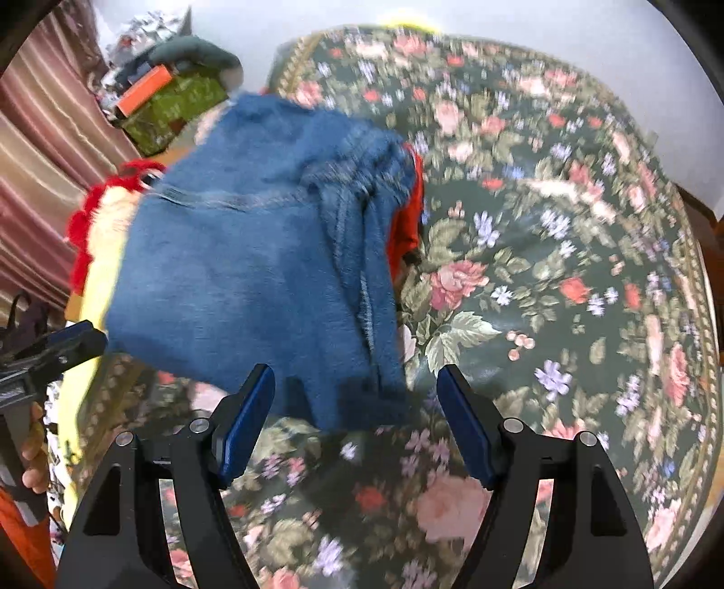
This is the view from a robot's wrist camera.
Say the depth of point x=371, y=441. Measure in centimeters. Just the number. 15.2
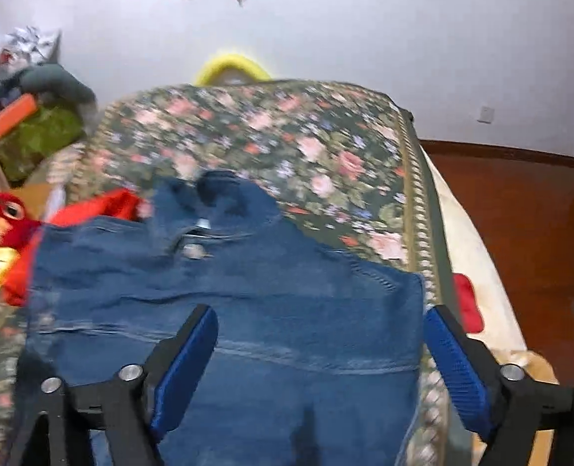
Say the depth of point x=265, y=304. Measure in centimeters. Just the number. 28.6
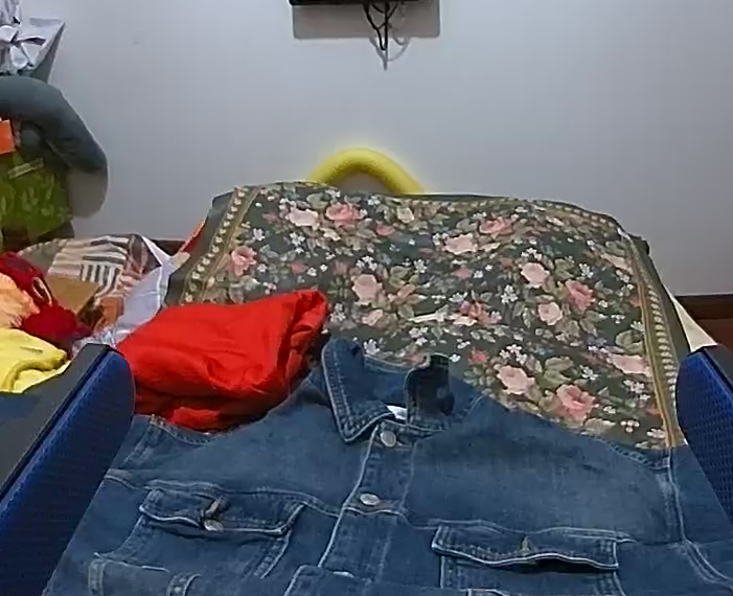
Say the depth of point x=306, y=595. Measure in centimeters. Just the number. 32.5
